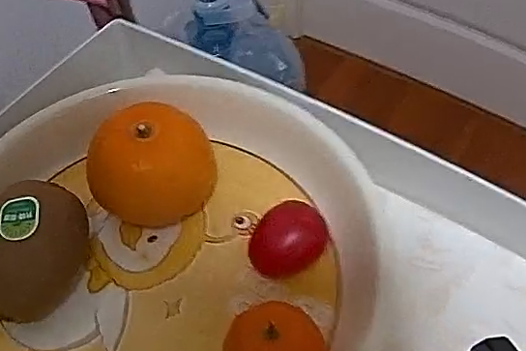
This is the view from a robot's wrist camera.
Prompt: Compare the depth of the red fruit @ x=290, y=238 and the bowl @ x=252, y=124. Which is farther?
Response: bowl

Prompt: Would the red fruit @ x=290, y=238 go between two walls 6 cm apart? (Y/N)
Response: Y

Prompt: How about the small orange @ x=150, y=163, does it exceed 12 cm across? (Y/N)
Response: N

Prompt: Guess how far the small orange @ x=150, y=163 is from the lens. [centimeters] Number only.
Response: 24.6

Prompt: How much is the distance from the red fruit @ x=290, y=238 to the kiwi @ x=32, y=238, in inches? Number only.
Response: 4.1

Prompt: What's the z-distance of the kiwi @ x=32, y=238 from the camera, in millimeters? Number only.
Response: 233

